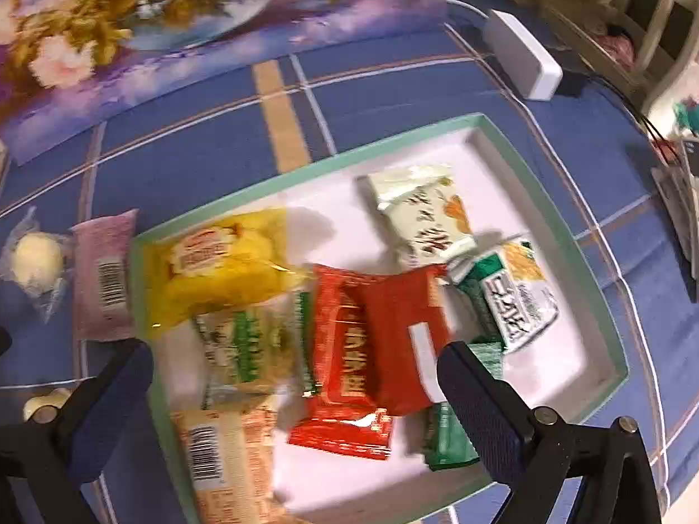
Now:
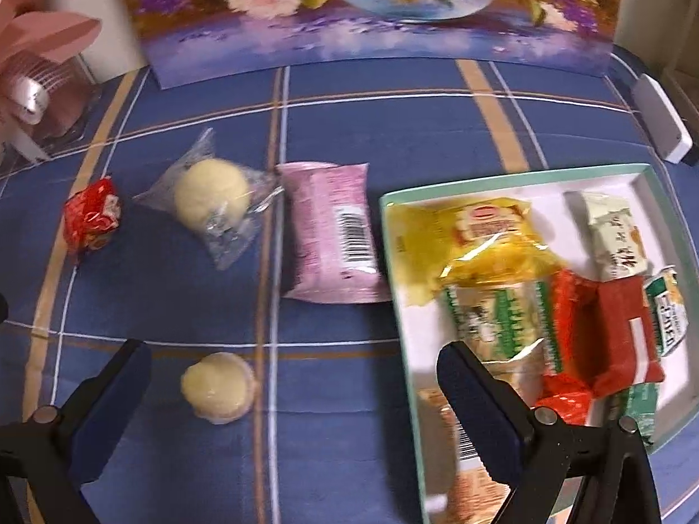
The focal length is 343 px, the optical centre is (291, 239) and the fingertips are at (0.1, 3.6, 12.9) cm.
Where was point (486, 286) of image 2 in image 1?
[231, 309]
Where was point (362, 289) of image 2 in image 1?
[120, 328]
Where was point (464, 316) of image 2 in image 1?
[207, 342]
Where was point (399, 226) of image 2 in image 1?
[146, 265]
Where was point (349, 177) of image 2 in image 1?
[112, 228]
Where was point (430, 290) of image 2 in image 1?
[168, 321]
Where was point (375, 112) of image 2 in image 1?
[164, 149]
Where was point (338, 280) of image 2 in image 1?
[103, 322]
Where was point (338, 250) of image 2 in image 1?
[98, 297]
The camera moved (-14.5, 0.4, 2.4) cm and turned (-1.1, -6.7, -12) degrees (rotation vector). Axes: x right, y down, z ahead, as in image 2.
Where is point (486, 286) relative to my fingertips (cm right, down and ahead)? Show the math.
Match in image 1: (231, 309)
Lens distortion: too large to triangulate
Estimated depth ~ 18.7 cm
Right of the camera ~ 12.2 cm
Down from the camera ~ 2.9 cm
Offset = (right, down, depth) - fingertips = (12.2, 2.9, 18.7) - (0.1, 3.6, 12.9) = (12.1, -0.7, 5.8) cm
Between the fingers? no
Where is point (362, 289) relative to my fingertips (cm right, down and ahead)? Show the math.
Match in image 1: (120, 328)
Lens distortion: too large to triangulate
Estimated depth ~ 20.8 cm
Right of the camera ~ 4.5 cm
Down from the camera ~ 3.1 cm
Offset = (right, down, depth) - fingertips = (4.5, 3.1, 20.8) - (0.1, 3.6, 12.9) = (4.4, -0.5, 7.9) cm
Between the fingers? no
